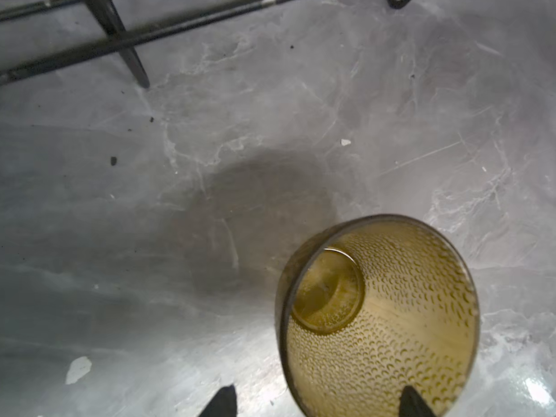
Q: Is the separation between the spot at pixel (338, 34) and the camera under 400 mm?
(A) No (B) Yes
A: (B) Yes
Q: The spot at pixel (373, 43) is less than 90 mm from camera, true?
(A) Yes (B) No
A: (B) No
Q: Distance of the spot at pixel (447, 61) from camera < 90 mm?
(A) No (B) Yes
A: (A) No
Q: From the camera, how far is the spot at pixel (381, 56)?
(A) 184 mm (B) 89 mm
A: (A) 184 mm
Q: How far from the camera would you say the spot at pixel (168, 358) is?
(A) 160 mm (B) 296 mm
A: (A) 160 mm
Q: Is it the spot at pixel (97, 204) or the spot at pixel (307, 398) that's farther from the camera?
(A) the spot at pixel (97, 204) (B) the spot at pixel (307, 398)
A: (A) the spot at pixel (97, 204)
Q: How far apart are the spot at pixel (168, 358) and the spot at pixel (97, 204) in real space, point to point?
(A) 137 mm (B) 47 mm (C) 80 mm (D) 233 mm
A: (C) 80 mm
